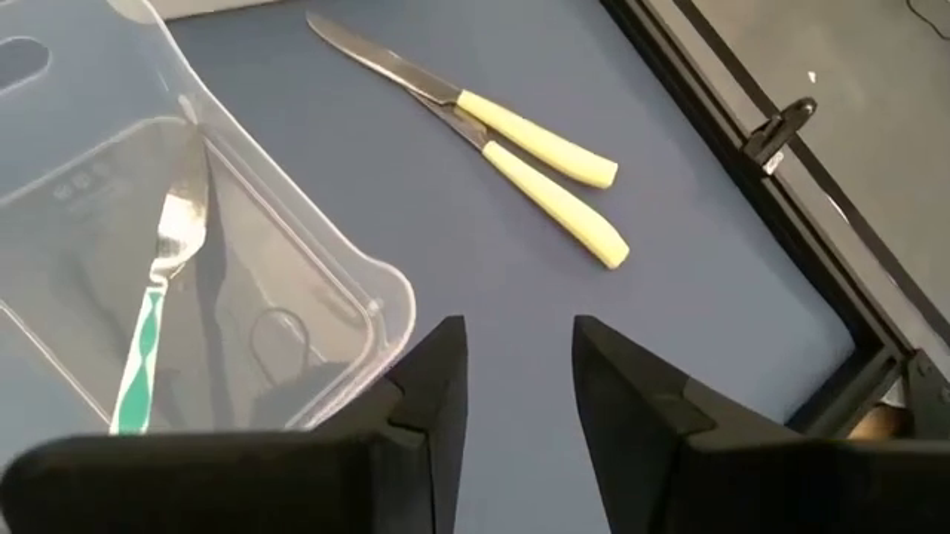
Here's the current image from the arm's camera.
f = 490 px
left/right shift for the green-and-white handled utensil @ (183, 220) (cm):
left by 16
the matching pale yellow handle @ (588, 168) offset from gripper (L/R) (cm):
right by 6
